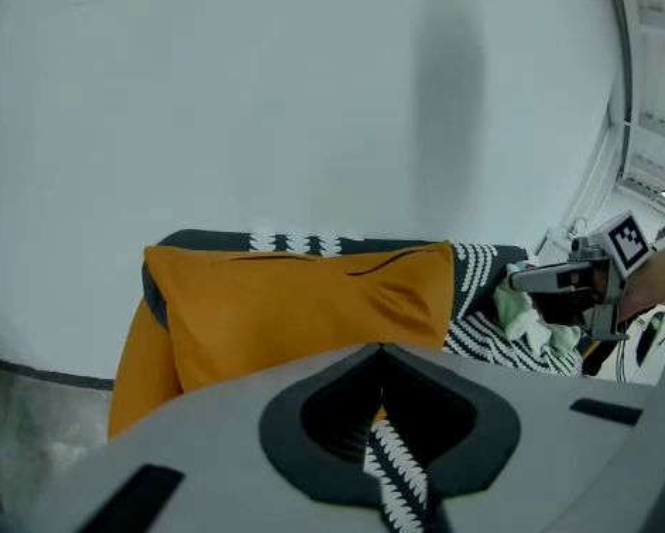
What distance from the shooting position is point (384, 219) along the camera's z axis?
0.487m

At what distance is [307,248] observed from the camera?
1.363ft

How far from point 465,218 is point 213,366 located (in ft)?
2.322

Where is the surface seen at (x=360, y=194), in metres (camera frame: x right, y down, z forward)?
(0.057, -0.152, 0.430)

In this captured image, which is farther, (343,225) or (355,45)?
(343,225)

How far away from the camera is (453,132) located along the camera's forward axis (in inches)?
15.53

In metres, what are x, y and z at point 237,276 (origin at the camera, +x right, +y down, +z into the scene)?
(-0.111, 0.013, 0.249)

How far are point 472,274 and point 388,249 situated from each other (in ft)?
1.236

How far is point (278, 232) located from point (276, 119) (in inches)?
8.13

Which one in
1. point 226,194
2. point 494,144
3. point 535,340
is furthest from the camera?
point 535,340

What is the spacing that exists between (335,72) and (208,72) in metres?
0.201

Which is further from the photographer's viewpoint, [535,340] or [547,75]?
[535,340]

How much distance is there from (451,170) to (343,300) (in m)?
0.440

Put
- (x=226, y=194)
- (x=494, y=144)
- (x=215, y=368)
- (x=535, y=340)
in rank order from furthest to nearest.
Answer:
(x=535, y=340) → (x=494, y=144) → (x=226, y=194) → (x=215, y=368)

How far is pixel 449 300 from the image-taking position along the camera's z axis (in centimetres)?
37.3

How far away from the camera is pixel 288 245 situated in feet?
1.333

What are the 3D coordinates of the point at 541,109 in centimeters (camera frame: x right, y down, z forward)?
(71.9, -55.2, 40.1)

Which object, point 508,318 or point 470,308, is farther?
point 470,308

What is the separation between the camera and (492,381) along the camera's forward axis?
0.192 feet

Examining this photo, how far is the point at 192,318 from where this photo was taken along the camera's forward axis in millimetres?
211

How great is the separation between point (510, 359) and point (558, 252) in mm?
1057

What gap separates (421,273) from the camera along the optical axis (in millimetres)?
365

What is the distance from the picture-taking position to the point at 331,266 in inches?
13.32
